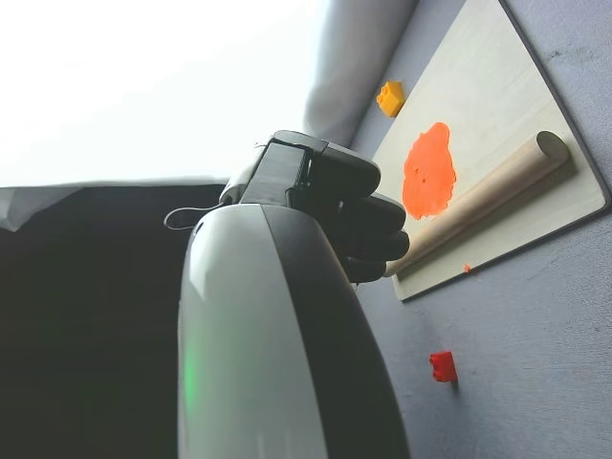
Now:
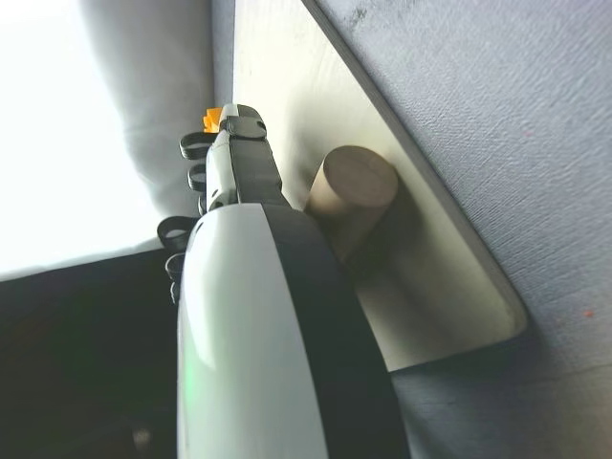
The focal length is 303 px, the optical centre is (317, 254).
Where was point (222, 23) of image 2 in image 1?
[423, 24]
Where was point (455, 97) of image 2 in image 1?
[600, 103]
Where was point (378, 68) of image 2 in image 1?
[560, 82]
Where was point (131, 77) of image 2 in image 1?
[337, 49]
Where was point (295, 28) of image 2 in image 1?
[508, 49]
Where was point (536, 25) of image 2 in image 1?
out of view
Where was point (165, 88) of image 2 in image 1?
[355, 60]
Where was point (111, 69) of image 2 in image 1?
[328, 40]
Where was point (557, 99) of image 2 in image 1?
out of view
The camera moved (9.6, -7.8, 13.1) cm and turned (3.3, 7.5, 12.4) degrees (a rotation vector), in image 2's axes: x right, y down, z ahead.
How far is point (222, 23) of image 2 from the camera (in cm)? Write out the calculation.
Match in image 1: (423, 24)
Lens distortion: too large to triangulate
Estimated depth: about 23.7 cm
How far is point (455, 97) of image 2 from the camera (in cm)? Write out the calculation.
Match in image 1: (600, 103)
Lens distortion: too large to triangulate
Estimated depth: about 8.2 cm
